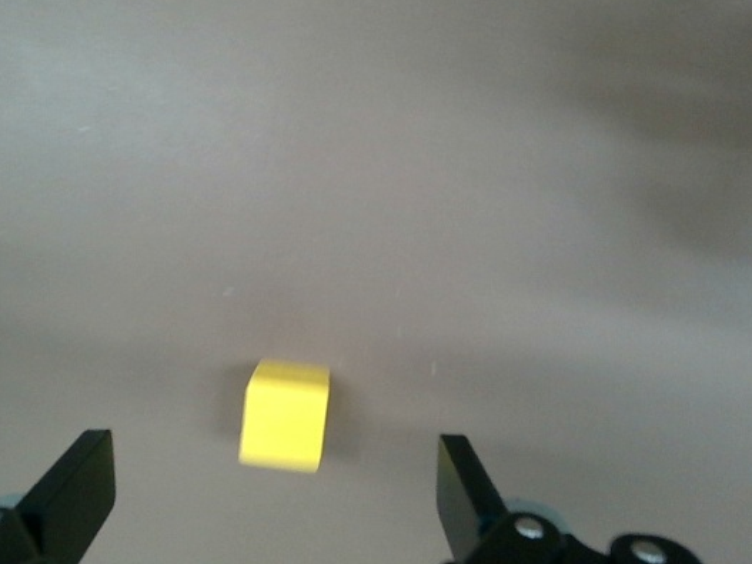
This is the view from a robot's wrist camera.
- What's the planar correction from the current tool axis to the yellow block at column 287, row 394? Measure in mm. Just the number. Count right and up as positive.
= (-6, -48)
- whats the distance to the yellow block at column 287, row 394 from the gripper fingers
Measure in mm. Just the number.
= 168
